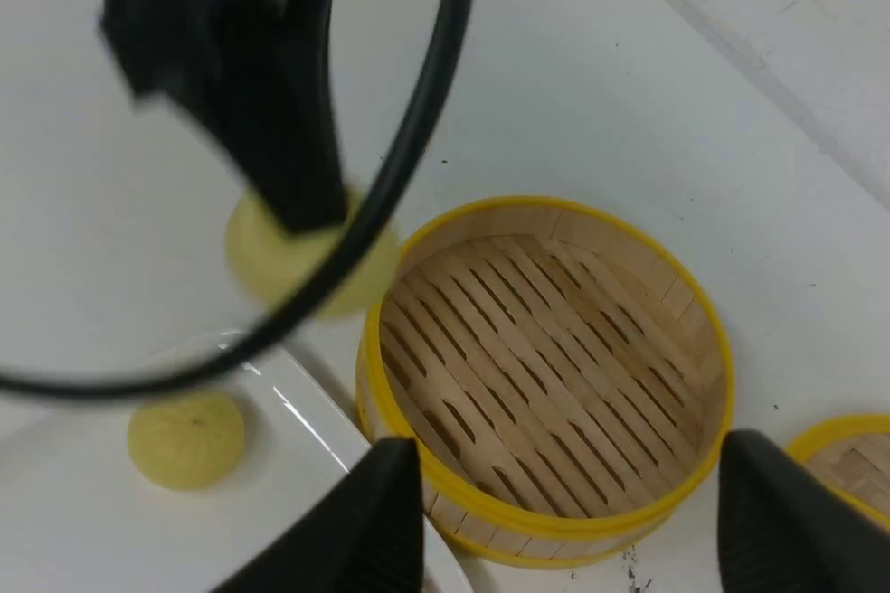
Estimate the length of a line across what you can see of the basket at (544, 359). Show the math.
True size ≈ 22.6 cm
Edge pixels: (430, 223), (657, 524)
Apparent size = sqrt((657 - 430)^2 + (524 - 223)^2) = 377 px
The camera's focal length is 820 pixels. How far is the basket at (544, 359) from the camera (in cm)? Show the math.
Distance = focal length * true size / apparent size = 820 * 22.6 / 377 = 49.2 cm
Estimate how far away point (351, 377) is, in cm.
50.9
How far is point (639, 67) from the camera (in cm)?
76.4
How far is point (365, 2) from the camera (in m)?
0.724
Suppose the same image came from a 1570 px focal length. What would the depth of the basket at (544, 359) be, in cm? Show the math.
Distance = focal length * true size / apparent size = 1570 * 22.6 / 377 = 94.1 cm
